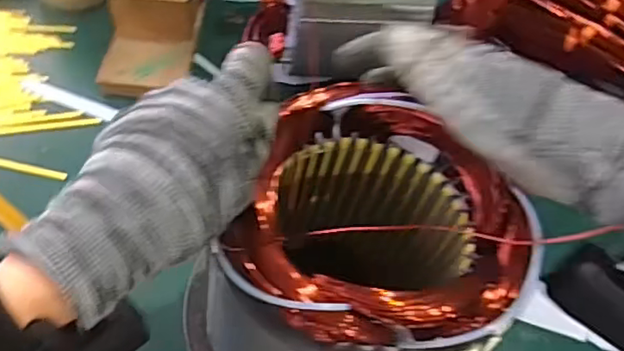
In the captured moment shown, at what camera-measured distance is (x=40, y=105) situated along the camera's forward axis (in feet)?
1.659

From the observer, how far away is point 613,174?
25.7 cm

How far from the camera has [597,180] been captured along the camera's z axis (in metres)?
0.263

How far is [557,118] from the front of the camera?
260mm

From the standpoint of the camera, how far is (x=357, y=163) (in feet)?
1.174

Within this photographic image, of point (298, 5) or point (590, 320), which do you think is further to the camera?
point (298, 5)

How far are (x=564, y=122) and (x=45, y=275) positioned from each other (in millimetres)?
208

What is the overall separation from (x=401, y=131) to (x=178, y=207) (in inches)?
6.10

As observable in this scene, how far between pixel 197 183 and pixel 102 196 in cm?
3.8

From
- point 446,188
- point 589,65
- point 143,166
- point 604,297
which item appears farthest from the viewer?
point 589,65

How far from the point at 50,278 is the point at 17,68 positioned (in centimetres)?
40.8

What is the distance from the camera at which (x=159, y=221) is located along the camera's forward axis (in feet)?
0.732

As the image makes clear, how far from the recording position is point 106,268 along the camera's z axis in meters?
0.209

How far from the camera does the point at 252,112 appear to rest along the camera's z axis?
26.2 centimetres

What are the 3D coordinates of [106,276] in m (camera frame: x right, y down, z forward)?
(-0.075, 0.037, 0.209)

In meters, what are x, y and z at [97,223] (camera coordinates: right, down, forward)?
(-0.080, 0.018, 0.212)

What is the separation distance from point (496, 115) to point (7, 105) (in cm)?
42.2

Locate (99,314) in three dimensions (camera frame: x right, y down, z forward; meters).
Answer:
(-0.079, 0.052, 0.211)

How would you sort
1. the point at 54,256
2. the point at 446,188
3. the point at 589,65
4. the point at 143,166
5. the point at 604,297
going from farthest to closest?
the point at 589,65, the point at 446,188, the point at 604,297, the point at 143,166, the point at 54,256

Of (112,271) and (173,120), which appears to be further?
(173,120)

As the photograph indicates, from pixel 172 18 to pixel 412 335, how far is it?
1.198 feet

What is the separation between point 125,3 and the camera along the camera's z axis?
512 millimetres

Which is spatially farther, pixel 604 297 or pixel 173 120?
pixel 604 297
